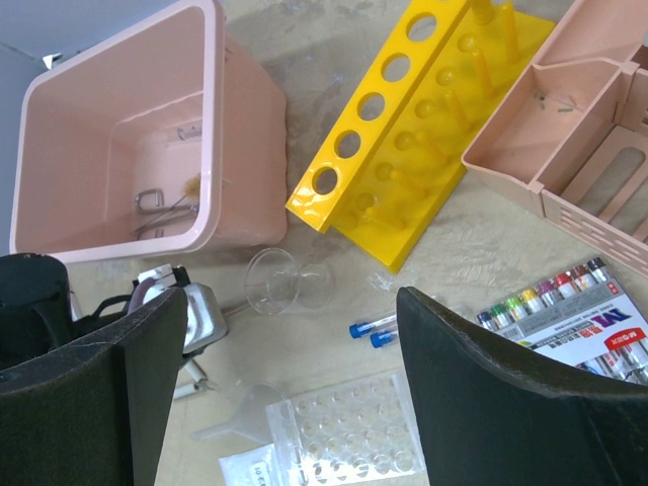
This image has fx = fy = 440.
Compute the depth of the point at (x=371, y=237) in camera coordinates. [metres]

0.395

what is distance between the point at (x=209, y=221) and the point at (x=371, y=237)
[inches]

5.8

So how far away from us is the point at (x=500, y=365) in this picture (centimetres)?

8.2

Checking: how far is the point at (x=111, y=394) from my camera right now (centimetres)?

8.5

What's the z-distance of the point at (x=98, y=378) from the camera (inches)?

3.1

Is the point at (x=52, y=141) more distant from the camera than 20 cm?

yep

